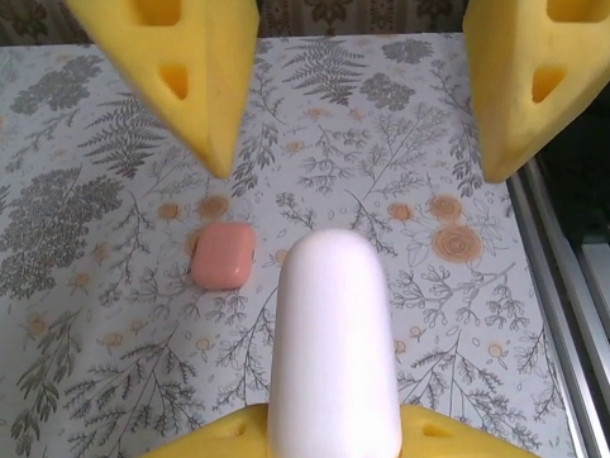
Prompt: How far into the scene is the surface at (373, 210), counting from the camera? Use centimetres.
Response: 42.3

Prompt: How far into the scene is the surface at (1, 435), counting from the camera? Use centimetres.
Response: 31.6

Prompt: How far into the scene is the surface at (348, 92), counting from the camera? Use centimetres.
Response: 54.6

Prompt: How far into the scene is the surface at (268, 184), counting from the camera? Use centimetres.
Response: 45.7

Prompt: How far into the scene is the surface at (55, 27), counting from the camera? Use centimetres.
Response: 71.9

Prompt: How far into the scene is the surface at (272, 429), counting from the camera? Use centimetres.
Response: 7.2

